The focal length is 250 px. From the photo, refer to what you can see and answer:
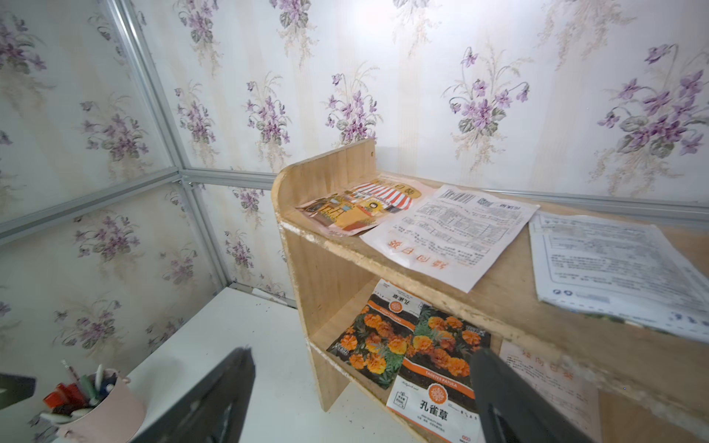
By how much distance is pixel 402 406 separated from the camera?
31.7 centimetres

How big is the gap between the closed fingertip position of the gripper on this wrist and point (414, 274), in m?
0.124

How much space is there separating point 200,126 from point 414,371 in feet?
2.348

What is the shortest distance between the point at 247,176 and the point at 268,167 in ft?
0.208

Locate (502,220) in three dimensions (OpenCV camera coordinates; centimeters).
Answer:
(15.6, 0.1, 26.6)

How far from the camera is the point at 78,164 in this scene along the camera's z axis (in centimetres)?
53.8

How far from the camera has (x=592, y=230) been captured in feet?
0.772

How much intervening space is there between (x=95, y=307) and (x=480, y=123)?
36.31 inches

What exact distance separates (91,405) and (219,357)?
8.80 inches

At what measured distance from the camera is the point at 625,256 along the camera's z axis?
200mm

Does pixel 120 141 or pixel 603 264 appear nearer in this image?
pixel 603 264

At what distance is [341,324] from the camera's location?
427 millimetres

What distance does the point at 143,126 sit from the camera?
634 millimetres

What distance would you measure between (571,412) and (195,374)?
0.731 m

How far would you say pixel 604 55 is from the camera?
33.1 centimetres

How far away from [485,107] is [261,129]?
1.549 ft

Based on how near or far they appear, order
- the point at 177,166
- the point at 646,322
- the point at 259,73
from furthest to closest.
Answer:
the point at 177,166, the point at 259,73, the point at 646,322

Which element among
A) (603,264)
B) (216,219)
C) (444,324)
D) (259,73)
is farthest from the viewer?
(216,219)

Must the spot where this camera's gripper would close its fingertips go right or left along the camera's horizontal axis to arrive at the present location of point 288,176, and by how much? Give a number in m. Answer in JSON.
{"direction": "left", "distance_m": 0.083}

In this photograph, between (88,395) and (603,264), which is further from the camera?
(88,395)

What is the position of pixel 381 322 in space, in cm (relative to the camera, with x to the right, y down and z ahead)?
(4.2, 16.2, 42.0)

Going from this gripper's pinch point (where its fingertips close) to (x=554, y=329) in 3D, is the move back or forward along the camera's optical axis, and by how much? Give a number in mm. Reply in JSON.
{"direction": "forward", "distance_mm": 60}

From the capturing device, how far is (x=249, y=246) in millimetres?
787

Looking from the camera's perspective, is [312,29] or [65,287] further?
[65,287]

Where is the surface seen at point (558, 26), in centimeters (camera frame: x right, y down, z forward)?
(27.3, -24.6, 33.6)

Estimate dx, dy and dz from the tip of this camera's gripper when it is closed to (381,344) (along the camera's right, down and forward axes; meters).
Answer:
(0.037, 0.130, 0.292)

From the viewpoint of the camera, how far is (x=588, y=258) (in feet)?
0.668
